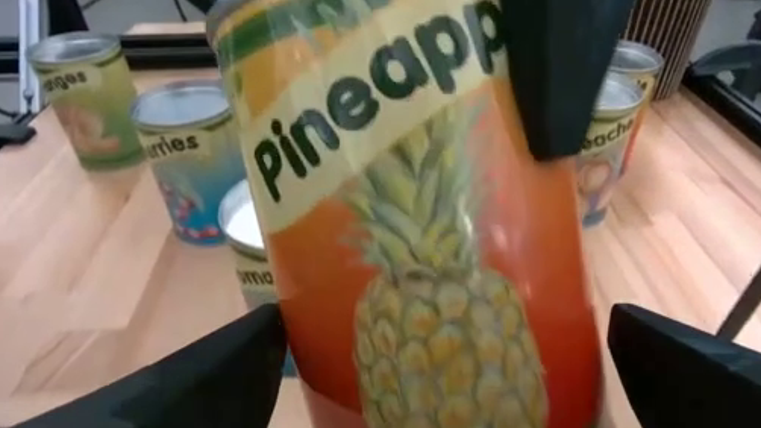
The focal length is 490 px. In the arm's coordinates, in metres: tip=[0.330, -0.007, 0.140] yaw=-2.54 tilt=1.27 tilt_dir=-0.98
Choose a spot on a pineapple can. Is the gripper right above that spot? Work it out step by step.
Pineapple can: pixel (420, 226)
Where the gripper would land: (457, 321)
Error right in the image ~ -0.010 m
Error up in the image ~ -0.013 m (measured in the arm's xy plane; from this camera angle, the point appears above the landing spot)
Image right, in the arm's axes = (cos(yaw), sin(yaw)) = (cos(-2.54), sin(-2.54)) = (-0.824, -0.566)
Image up, in the arm's axes = (-sin(yaw), cos(yaw)) = (0.566, -0.824)
Move = error right * image right + error up * image up = -0.010 * (-0.824, -0.566) + (-0.013) * (0.566, -0.824) = (0.001, 0.016) m
Goal = tip + move = (0.330, -0.007) + (0.001, 0.016) = (0.331, 0.009) m
Distance to move = sqrt(0.001**2 + 0.016**2) = 0.016 m
Lined up (within 0.02 m)? 0.016 < 0.02, so yes
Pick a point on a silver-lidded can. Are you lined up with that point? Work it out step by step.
Silver-lidded can: pixel (238, 216)
Where the gripper would land: (457, 321)
Error right in the image ~ -0.091 m
Error up in the image ~ 0.113 m
Image right, in the arm's axes = (cos(yaw), sin(yaw)) = (cos(-2.54), sin(-2.54)) = (-0.824, -0.566)
Image up, in the arm's axes = (-sin(yaw), cos(yaw)) = (0.566, -0.824)
Move = error right * image right + error up * image up = -0.091 * (-0.824, -0.566) + 0.113 * (0.566, -0.824) = (0.139, -0.042) m
Goal = tip + move = (0.330, -0.007) + (0.139, -0.042) = (0.469, -0.049) m
Distance to move = sqrt(0.139**2 + (-0.042)**2) = 0.145 m
Lined up (within 0.02 m)? 0.145 >= 0.02, so no
